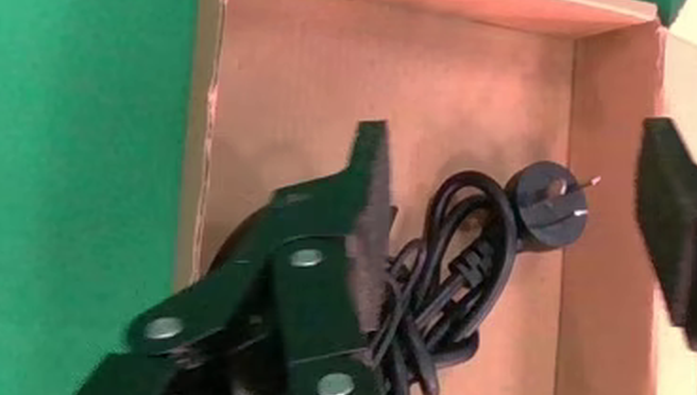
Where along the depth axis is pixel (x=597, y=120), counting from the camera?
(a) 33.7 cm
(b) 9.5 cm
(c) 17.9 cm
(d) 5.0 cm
(a)
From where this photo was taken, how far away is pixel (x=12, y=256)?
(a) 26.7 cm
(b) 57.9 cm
(a)
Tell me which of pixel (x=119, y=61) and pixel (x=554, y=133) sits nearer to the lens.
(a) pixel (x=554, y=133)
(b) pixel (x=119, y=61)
(b)
